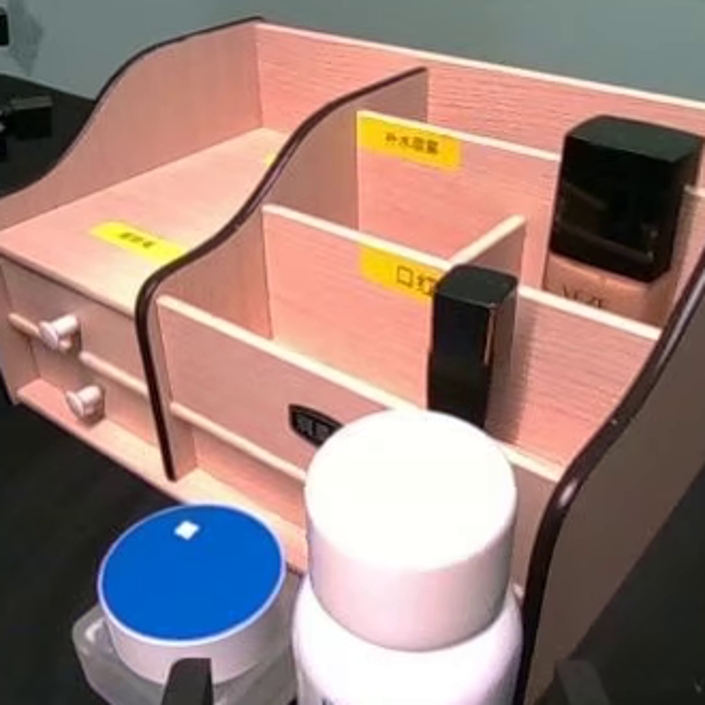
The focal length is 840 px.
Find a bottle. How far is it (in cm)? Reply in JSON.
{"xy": [406, 633], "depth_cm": 13.9}
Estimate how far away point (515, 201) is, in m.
0.32
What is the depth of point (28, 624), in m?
0.29
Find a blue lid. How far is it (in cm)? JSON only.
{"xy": [193, 569], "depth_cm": 24.2}
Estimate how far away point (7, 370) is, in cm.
38.9
